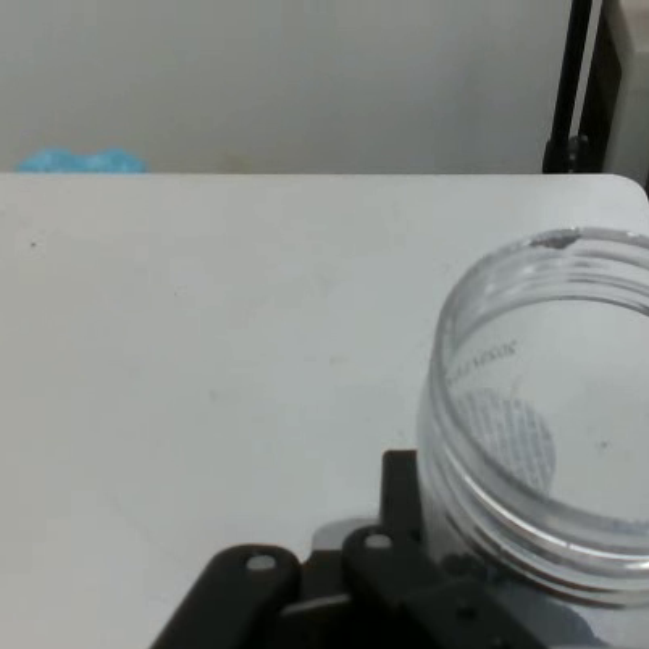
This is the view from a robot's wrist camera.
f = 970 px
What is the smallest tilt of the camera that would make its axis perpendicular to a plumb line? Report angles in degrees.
~43°
